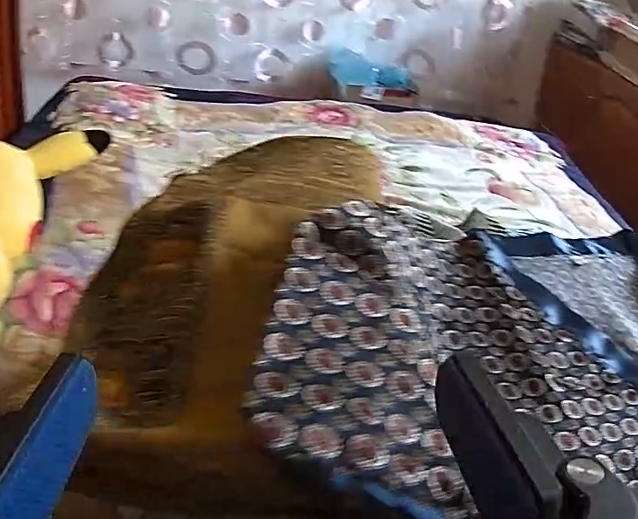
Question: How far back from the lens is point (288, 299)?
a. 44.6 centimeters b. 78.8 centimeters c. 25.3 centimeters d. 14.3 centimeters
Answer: c

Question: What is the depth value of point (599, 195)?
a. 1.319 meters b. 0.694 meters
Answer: a

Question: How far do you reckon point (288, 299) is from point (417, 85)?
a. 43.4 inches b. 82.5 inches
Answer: b

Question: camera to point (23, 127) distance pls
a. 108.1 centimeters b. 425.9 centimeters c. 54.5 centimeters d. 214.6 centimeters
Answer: a

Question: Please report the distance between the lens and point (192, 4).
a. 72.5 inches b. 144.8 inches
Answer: a

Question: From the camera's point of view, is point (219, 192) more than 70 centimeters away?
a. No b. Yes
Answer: a

